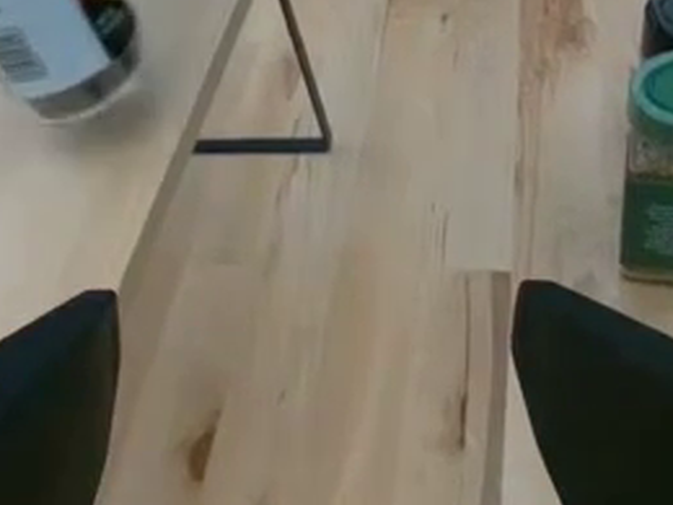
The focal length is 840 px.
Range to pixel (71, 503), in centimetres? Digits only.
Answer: 8.5
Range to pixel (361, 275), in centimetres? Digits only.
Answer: 44.4
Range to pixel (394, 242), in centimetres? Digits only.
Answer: 45.3
